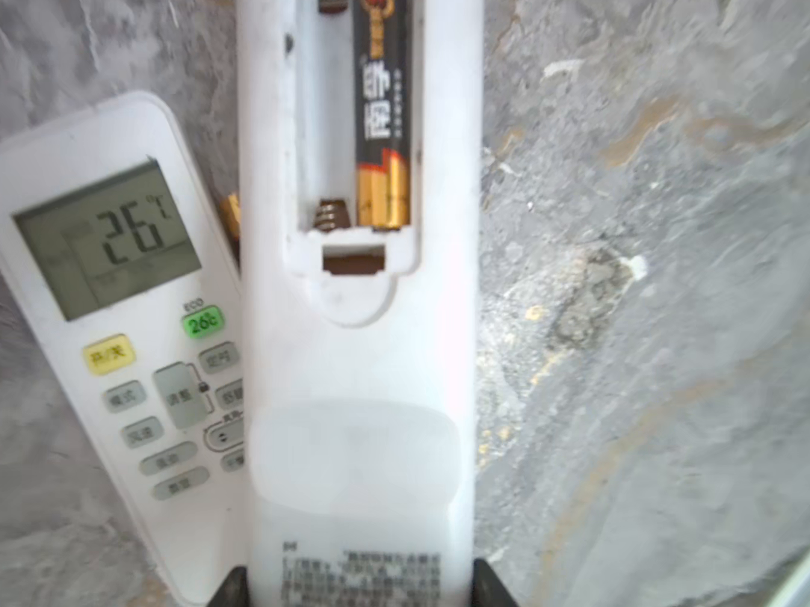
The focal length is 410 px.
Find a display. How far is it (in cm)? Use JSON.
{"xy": [109, 245], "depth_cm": 10.4}
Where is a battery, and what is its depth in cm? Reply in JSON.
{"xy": [382, 11], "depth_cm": 7.3}
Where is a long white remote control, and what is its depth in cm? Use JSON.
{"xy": [89, 202], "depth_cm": 10.2}
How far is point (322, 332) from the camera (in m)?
0.077
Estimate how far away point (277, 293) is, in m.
0.078
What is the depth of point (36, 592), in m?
0.136
